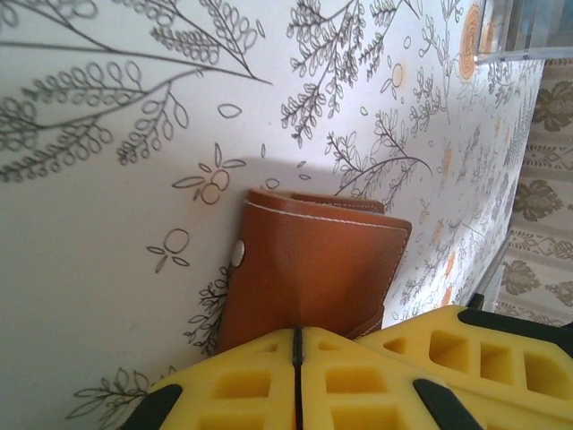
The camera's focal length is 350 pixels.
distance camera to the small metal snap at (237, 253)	8.5cm
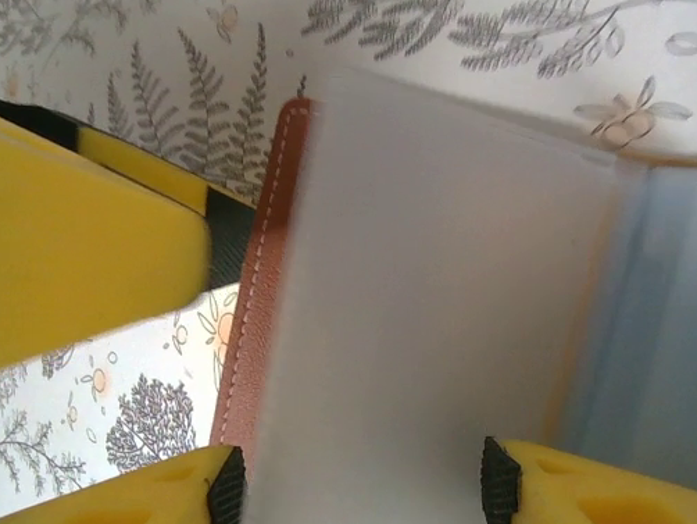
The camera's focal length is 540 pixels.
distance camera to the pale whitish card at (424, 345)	10.6cm
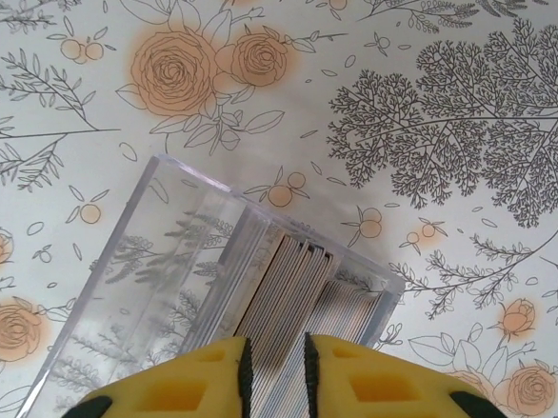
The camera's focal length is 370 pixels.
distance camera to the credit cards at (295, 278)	12.9cm
